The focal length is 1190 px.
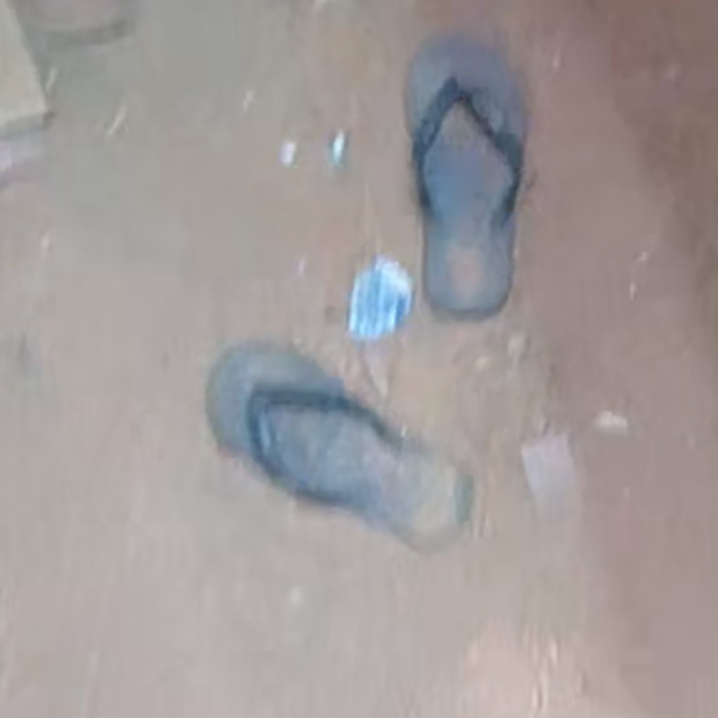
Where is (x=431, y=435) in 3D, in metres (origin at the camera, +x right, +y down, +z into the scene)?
(0.071, 0.073, 1.148)

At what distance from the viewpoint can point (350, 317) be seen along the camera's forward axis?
117.0 cm

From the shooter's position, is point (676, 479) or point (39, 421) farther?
point (39, 421)

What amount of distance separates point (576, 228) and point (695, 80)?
7.35 inches

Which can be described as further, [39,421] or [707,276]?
[39,421]

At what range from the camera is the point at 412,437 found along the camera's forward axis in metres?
1.148

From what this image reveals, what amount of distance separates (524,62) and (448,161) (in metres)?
0.135

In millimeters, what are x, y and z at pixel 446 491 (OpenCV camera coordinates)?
(86, 126, 1142)

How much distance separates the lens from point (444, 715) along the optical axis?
3.675ft

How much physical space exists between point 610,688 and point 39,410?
2.070ft

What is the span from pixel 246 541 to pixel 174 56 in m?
0.508

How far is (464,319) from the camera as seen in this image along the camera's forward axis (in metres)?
1.155

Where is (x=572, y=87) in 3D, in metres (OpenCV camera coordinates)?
(0.211, -0.269, 1.157)

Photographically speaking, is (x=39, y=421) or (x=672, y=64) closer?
(x=672, y=64)

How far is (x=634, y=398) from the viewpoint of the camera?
1.127 m

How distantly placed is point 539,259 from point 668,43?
249 millimetres

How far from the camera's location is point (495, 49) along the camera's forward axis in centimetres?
117.7

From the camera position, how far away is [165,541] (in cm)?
121.9

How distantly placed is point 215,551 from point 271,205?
0.350m

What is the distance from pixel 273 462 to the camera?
1.164 metres

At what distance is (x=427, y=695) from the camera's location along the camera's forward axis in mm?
1127
